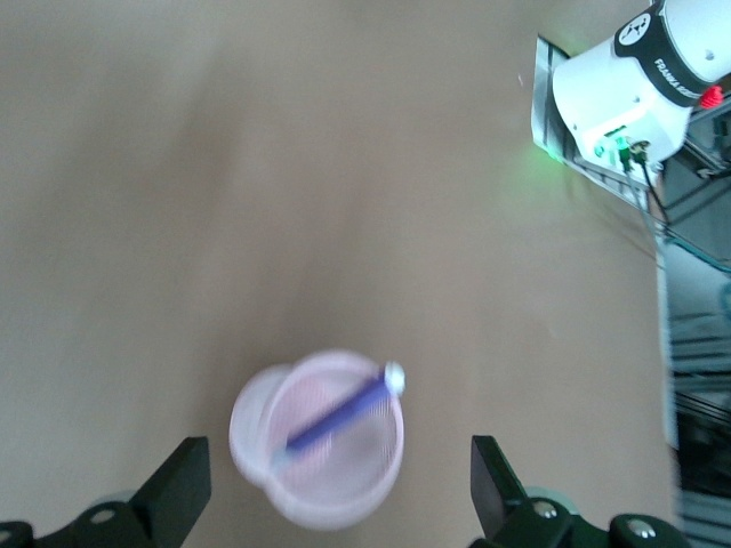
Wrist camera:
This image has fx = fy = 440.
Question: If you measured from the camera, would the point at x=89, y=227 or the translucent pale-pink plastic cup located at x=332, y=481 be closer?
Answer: the translucent pale-pink plastic cup located at x=332, y=481

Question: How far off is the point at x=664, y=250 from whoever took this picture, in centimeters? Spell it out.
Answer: sixty-five centimetres

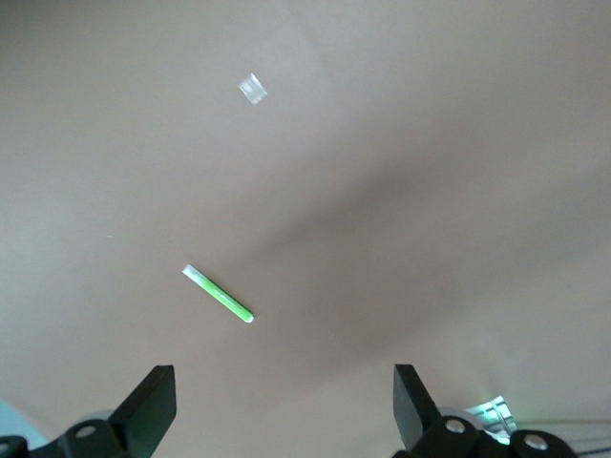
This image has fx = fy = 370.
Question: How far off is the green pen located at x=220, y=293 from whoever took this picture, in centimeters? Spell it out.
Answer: fifty-seven centimetres

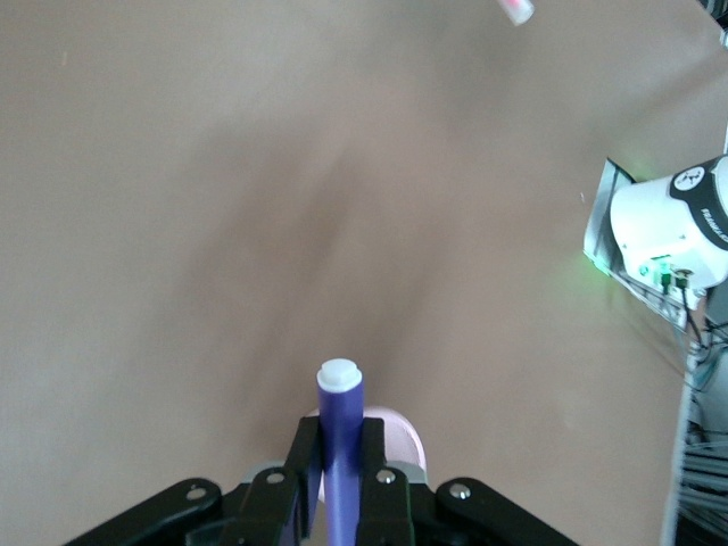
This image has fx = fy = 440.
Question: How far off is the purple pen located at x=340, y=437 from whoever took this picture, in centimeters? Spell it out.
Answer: fifteen centimetres

